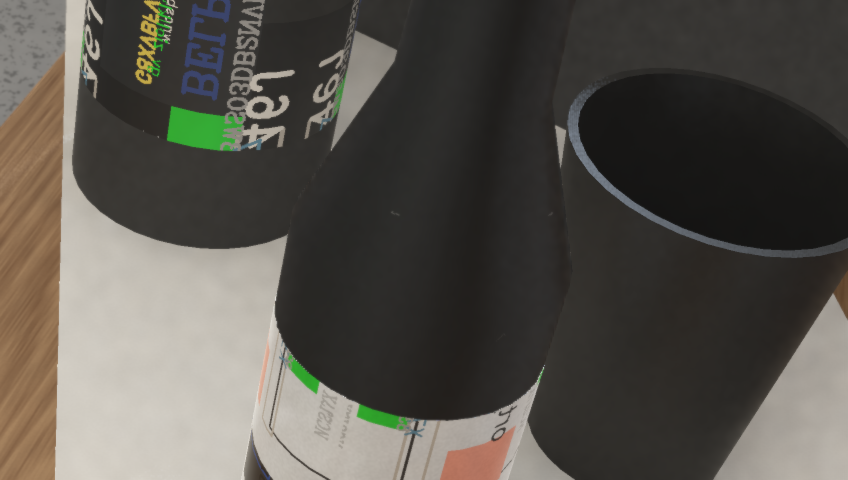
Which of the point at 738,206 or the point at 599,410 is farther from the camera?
the point at 738,206

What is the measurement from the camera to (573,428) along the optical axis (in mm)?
495

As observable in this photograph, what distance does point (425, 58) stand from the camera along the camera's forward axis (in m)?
0.314

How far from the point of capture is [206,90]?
52.2cm

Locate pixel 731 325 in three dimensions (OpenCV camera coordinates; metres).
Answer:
(0.082, 0.023, 0.450)

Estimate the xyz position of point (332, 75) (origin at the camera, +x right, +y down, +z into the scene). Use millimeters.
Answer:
(-30, -53, 545)

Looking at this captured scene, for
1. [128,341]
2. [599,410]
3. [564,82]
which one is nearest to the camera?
[599,410]

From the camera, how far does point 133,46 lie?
52.1cm

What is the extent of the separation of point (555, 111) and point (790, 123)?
6.86 inches

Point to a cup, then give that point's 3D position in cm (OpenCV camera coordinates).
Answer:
(674, 295), at (6.6, 1.5, 44.6)

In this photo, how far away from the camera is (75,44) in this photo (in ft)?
2.110

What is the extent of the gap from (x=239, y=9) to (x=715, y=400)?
181mm

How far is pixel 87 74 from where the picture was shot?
0.547 m

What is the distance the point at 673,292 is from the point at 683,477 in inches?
3.09

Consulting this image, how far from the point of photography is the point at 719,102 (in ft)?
1.656

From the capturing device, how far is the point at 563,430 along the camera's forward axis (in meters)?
0.499

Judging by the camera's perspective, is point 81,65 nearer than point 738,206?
No

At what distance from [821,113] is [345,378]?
12.53 inches
